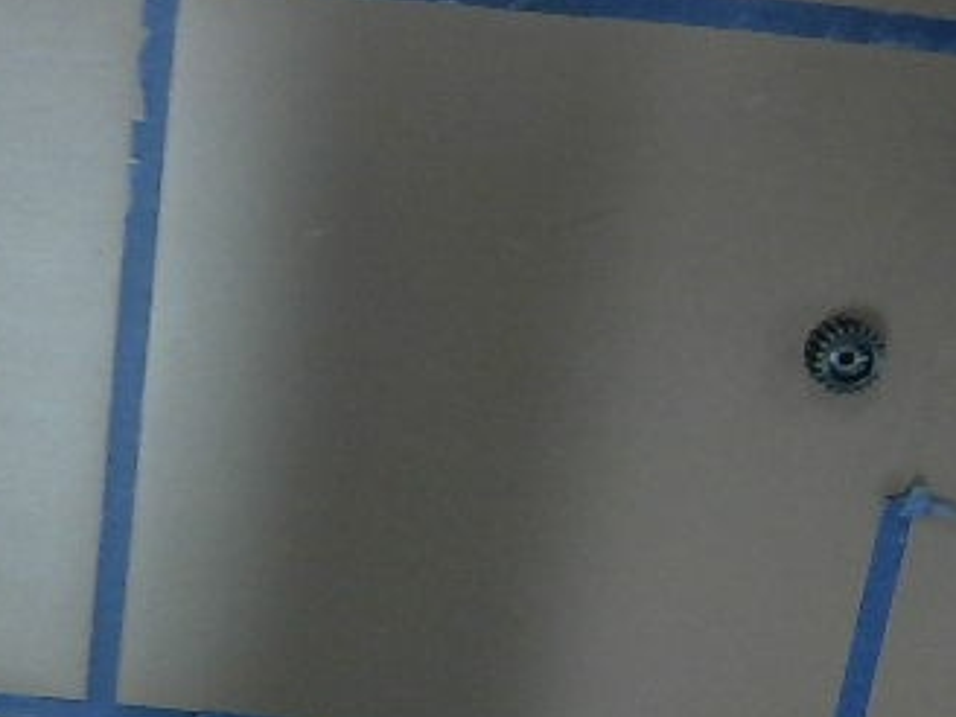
What's the small black gear at pixel (846,348)'s width, in cm? Roughly is fine. Tell me briefly.
Close to 2 centimetres.
How far into the scene is the small black gear at pixel (846,348), counting from the camera, in cm? Roughly is fine. Tell me briefly.
I'd say 40 centimetres.
